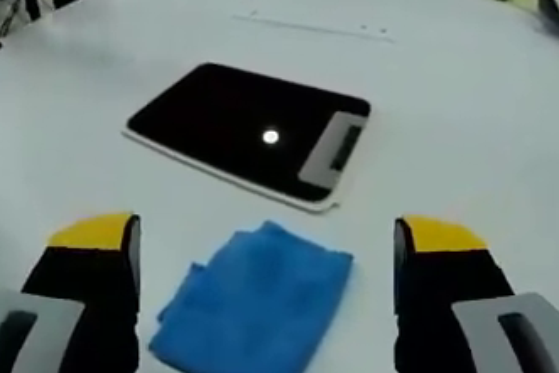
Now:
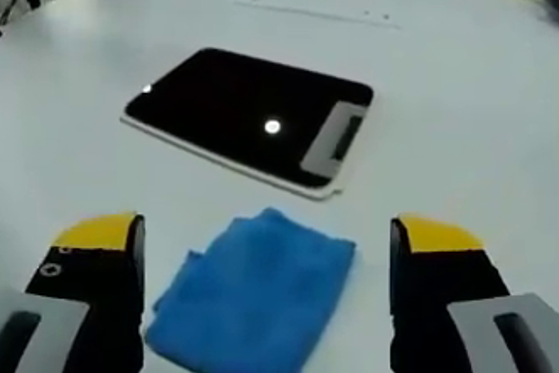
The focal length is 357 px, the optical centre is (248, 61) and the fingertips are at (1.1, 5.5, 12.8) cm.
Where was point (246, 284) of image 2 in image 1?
[247, 295]
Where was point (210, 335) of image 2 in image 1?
[213, 344]
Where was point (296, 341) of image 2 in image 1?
[296, 351]
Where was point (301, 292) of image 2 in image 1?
[299, 305]
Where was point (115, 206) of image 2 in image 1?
[111, 207]
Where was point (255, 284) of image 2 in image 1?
[256, 296]
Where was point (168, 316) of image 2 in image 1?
[172, 326]
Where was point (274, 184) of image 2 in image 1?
[273, 198]
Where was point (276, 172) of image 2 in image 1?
[275, 187]
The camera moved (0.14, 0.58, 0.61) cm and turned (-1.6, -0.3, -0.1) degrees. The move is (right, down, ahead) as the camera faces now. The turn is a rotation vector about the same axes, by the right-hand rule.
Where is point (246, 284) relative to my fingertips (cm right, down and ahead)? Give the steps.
Match in image 1: (247, 295)
Lens distortion: too large to triangulate
Depth by eye: about 18.9 cm
Right of the camera: about -0.1 cm
Down from the camera: about 13.7 cm
Offset = (right, down, depth) - fingertips = (-0.1, 13.7, 18.9) - (1.1, 5.5, 12.8) = (-1.2, 8.2, 6.1) cm
Would the fingertips close on that exact spot? no
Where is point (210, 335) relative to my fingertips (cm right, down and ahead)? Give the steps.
Match in image 1: (213, 344)
Lens distortion: too large to triangulate
Depth by eye: about 15.9 cm
Right of the camera: about -2.2 cm
Down from the camera: about 15.7 cm
Offset = (right, down, depth) - fingertips = (-2.2, 15.7, 15.9) - (1.1, 5.5, 12.8) = (-3.3, 10.2, 3.1) cm
Would the fingertips close on that exact spot? no
